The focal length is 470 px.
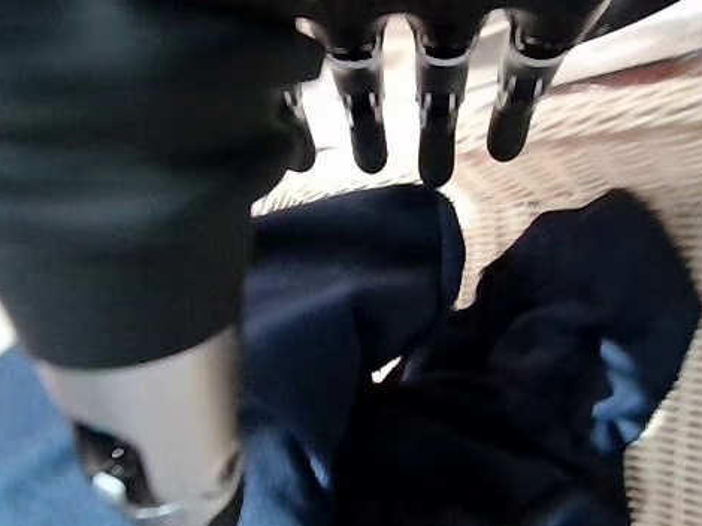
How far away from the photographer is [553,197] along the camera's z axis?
241 millimetres

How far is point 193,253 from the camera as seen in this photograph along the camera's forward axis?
67 millimetres

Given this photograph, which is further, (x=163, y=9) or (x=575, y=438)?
(x=575, y=438)

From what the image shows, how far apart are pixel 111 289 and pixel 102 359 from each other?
1.4 centimetres

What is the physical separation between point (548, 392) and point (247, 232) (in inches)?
5.79

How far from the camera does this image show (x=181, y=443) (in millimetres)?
89

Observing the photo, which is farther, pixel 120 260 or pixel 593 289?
pixel 593 289

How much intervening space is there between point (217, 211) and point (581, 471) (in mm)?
164

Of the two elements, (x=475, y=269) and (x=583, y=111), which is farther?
(x=475, y=269)

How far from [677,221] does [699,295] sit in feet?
0.117

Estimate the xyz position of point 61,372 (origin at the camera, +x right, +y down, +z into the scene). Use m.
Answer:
(-0.046, 0.018, 0.077)

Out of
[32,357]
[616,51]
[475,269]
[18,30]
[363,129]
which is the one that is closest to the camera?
[18,30]

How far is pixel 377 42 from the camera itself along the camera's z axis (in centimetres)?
10.4

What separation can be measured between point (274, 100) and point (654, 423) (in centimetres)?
24.1

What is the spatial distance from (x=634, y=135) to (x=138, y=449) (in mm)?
202

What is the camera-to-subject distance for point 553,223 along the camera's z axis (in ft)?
0.657

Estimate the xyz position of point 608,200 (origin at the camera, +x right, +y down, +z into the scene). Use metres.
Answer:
(0.114, -0.027, 0.205)

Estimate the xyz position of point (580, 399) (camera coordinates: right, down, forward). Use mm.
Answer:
(91, 54, 180)

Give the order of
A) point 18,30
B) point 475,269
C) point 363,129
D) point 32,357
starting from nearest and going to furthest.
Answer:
point 18,30
point 32,357
point 363,129
point 475,269

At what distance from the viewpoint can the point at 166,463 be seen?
3.52 inches

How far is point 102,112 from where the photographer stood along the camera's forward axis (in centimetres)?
5.2

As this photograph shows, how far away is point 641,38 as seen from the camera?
7.40 inches

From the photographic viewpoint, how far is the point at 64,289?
0.214ft
